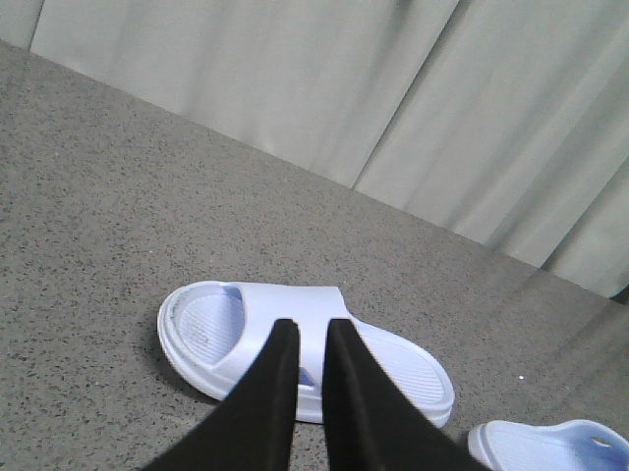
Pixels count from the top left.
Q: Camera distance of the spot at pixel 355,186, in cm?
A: Roughly 71.4 centimetres.
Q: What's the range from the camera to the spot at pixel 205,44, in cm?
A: Roughly 59.1 centimetres.
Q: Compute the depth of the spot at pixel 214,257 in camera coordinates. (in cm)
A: Roughly 41.9 centimetres.
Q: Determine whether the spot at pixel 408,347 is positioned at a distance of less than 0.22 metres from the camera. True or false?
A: False.
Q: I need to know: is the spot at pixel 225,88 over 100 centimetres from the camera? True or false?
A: False.
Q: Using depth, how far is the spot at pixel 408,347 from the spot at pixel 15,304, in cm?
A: Roughly 28.5 centimetres.
